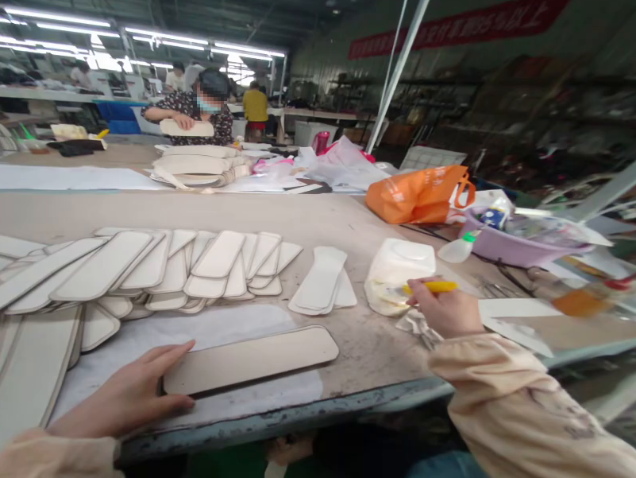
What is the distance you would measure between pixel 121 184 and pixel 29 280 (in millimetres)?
700

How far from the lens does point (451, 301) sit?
346mm

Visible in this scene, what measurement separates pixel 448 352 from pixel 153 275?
0.466 meters

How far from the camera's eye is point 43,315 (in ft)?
0.919

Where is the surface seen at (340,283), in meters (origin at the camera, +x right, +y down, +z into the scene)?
(0.047, 0.128, 0.531)

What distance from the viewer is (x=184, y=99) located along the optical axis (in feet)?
4.732

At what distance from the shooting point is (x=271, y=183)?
3.695ft

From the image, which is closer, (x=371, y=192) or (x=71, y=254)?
(x=71, y=254)

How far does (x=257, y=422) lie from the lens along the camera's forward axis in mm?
263

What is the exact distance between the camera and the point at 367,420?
0.694m

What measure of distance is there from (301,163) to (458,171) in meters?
0.884

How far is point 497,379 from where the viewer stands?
262 mm

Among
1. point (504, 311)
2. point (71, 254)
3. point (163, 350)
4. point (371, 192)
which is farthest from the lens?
point (371, 192)

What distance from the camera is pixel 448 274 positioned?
68.5 centimetres

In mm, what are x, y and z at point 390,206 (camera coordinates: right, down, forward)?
(239, -142, 909)

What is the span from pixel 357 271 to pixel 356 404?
0.367m

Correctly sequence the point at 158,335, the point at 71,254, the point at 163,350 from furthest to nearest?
the point at 71,254
the point at 158,335
the point at 163,350

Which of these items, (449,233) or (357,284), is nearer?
(357,284)

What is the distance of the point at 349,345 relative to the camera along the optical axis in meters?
0.404

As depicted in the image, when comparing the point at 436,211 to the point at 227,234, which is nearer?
the point at 227,234

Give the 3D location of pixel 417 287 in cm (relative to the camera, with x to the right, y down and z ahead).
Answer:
(14.4, 9.7, 38.0)

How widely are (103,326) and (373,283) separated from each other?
0.488m

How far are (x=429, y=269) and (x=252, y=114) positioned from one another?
5476mm
